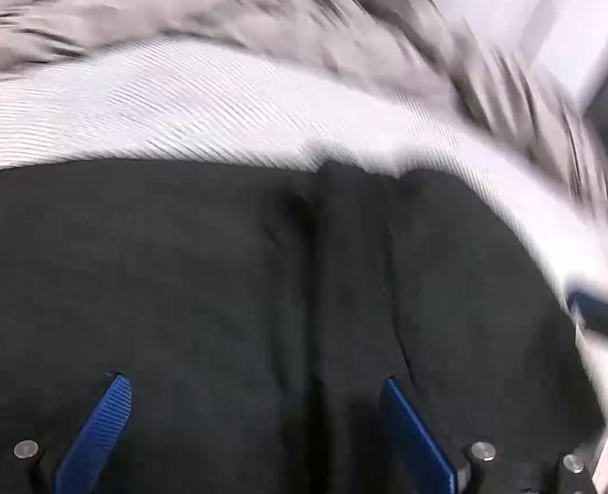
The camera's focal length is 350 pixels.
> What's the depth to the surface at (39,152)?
roughly 9.0 inches
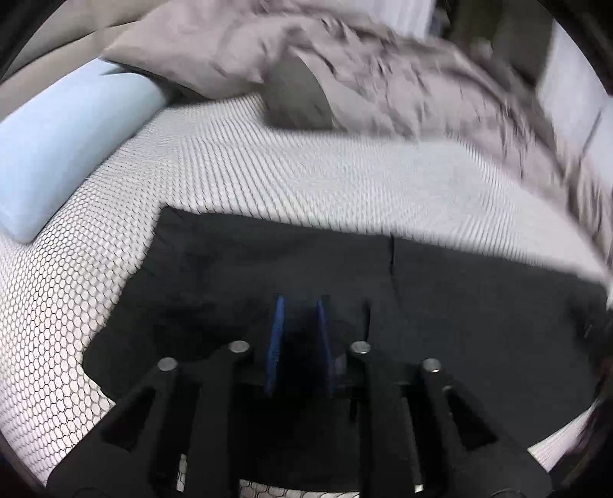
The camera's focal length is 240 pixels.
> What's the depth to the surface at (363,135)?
roughly 14.3 inches
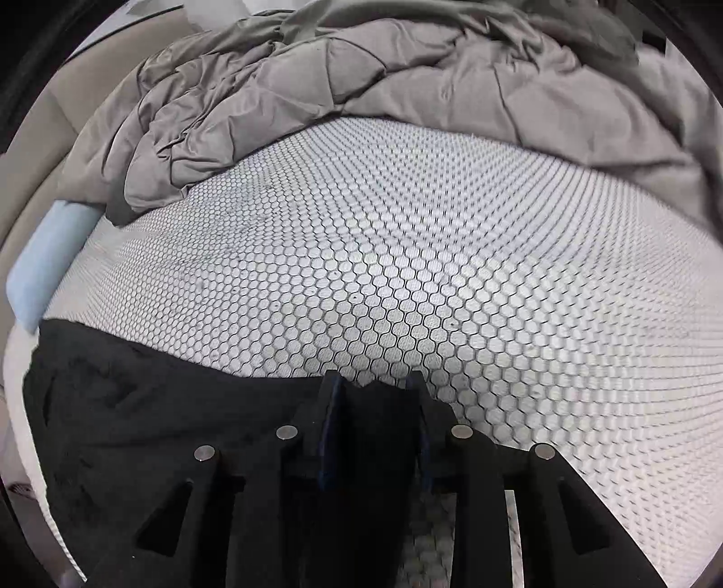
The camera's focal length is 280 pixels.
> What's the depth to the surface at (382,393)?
roughly 5.2 inches
